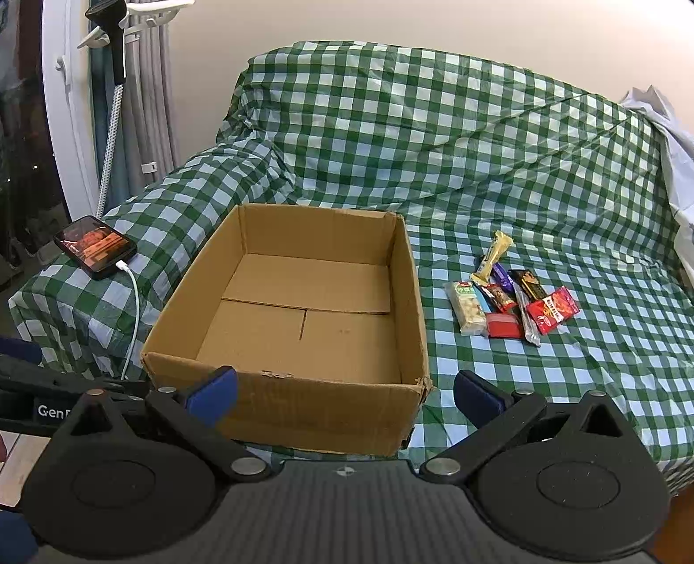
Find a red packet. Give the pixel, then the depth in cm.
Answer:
(552, 309), 52.8 cm

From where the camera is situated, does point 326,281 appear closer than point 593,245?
Yes

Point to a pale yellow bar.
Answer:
[493,255]

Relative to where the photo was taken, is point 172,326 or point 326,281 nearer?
point 172,326

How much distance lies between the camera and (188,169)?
57.8 cm

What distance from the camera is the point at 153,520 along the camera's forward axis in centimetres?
3.6

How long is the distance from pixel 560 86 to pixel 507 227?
0.435m

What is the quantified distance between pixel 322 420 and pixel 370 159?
0.644 meters

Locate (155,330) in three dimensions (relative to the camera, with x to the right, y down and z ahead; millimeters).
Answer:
(-200, 49, 301)

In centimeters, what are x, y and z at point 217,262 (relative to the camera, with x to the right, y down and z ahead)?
(-19.5, -3.0, 47.2)

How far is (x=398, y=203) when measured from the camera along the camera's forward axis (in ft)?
2.532

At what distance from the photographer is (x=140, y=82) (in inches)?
26.08

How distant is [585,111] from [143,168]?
49.55 inches

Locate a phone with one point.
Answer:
[96,246]

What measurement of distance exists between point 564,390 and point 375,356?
29.8cm

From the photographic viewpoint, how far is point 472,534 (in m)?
0.037

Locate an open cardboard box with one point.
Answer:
(244, 390)

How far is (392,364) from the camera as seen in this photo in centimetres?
41.4

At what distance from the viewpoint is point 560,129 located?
660mm

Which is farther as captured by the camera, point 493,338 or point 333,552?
point 493,338

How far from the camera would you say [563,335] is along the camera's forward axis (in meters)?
0.493
